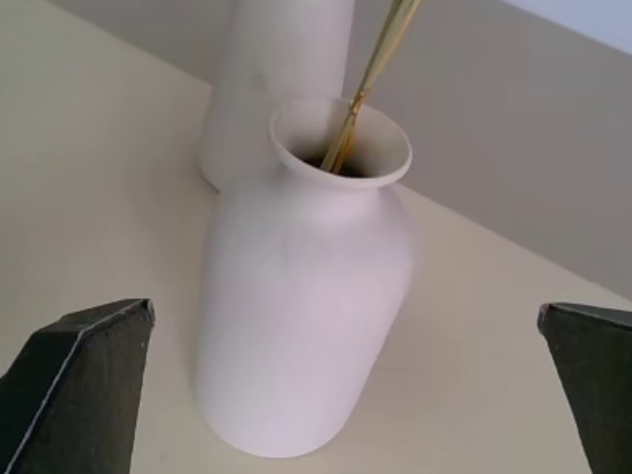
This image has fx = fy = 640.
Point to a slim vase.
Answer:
(x=278, y=47)
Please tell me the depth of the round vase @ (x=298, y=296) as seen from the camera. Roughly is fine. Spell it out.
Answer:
Two hundred nineteen millimetres
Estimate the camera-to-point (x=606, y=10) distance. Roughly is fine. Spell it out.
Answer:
Six hundred ninety-six millimetres
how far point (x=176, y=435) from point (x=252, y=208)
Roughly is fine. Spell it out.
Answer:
One hundred nineteen millimetres
